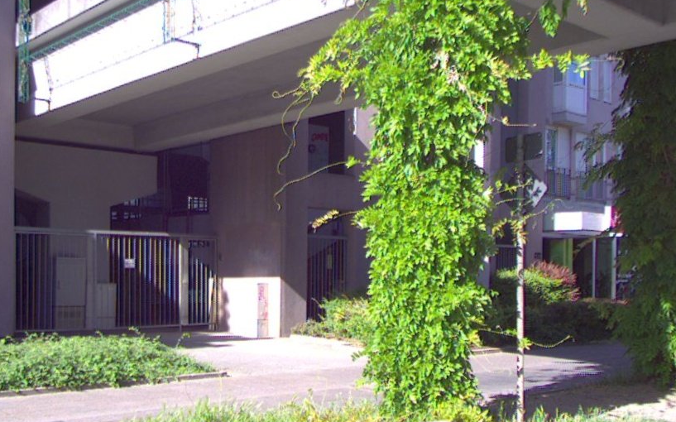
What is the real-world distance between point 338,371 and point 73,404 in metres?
4.43

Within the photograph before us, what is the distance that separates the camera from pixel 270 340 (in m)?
16.0

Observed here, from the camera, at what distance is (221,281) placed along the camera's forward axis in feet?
61.8

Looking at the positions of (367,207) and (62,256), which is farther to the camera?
(62,256)

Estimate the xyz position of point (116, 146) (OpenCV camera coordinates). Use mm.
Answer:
(-5420, -1535, 19687)

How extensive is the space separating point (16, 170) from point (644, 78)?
12.2 meters

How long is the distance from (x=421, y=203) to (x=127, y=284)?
1466 cm

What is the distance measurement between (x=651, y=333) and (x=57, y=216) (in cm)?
1219

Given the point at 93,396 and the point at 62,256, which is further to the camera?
the point at 62,256

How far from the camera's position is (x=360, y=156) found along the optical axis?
8.19 meters

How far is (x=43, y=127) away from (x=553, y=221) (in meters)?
14.8

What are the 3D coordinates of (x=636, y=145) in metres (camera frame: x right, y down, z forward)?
(4.10, -0.86, 12.39)

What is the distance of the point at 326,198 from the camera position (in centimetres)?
1848

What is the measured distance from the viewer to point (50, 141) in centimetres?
1857

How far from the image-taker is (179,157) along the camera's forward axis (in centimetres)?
2417

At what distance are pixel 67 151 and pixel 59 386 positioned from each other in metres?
9.94

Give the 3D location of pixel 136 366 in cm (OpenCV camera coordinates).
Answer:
(-255, 189, 1008)

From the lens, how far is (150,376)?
10.2m

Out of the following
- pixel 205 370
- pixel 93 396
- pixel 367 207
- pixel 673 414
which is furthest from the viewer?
pixel 205 370

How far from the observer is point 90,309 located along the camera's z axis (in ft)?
53.6

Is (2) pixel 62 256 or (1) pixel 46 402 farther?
(2) pixel 62 256

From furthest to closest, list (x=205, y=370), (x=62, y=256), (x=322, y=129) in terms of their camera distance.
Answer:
(x=322, y=129), (x=62, y=256), (x=205, y=370)

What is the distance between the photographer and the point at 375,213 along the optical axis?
26.3 ft
